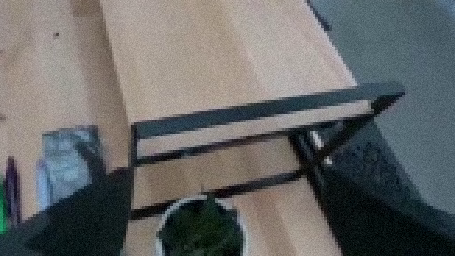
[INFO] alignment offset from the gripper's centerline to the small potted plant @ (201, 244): Left by 0.6cm; down by 12.5cm
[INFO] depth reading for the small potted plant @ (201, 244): 26.3cm
